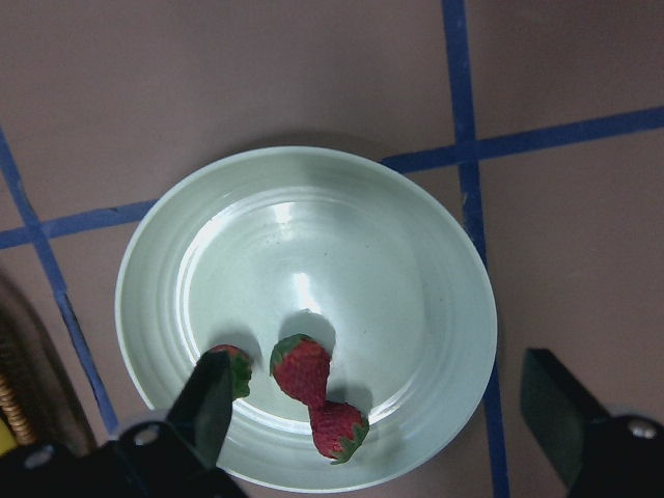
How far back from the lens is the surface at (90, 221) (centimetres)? 26.5 cm
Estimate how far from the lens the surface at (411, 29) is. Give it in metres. 0.222 m
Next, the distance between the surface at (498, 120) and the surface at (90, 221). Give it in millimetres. 220 mm
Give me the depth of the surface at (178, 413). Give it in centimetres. 11.1 cm
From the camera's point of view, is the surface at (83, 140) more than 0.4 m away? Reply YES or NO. NO
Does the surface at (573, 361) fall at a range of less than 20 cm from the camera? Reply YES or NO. NO
